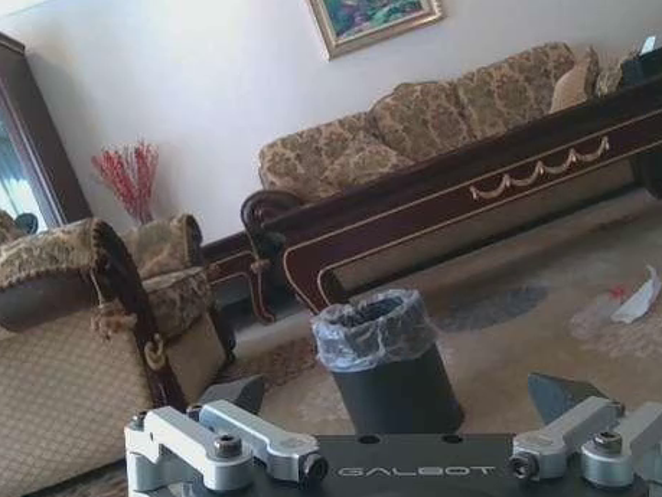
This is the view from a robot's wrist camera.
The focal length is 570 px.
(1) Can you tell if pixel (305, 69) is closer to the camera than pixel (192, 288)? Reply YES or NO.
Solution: NO
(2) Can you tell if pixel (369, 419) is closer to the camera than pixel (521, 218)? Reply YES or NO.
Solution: YES
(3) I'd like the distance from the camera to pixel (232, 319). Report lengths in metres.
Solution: 3.65
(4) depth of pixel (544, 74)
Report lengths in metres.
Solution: 3.40
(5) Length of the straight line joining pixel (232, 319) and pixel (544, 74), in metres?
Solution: 2.46
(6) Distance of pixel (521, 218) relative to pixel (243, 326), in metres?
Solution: 1.64
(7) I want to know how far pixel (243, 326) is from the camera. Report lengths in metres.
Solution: 3.25
